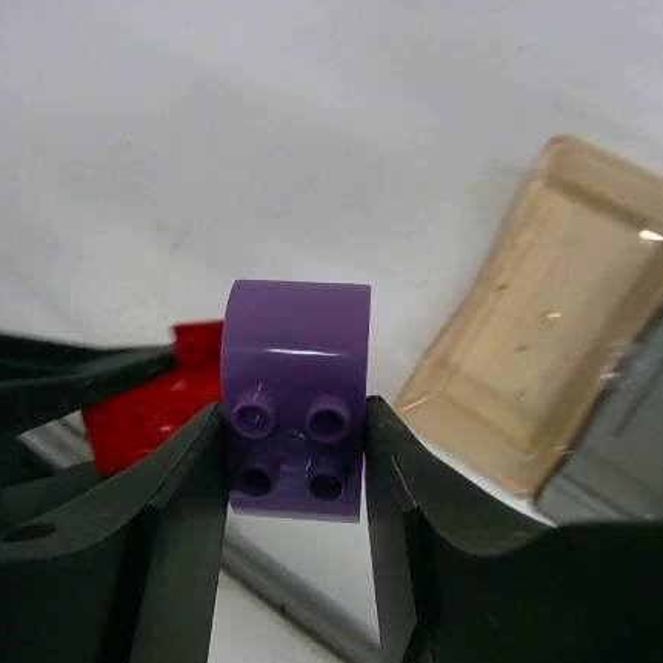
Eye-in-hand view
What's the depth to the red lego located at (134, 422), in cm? 21.3 cm
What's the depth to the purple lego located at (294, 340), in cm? 12.9 cm
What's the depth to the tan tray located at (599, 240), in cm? 33.5 cm
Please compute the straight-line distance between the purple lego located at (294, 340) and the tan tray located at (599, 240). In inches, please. 10.5 in
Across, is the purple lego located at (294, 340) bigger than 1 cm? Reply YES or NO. YES
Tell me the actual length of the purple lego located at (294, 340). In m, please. 0.054 m
